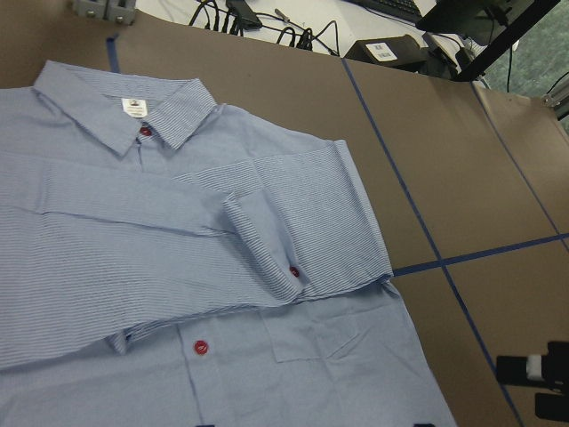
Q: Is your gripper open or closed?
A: Open
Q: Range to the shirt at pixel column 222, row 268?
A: Around 41.5 cm.
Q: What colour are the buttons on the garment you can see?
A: Red
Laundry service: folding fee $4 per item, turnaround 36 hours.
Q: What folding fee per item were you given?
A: The folding fee is $4 per item.
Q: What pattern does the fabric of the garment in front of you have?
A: Thin stripes
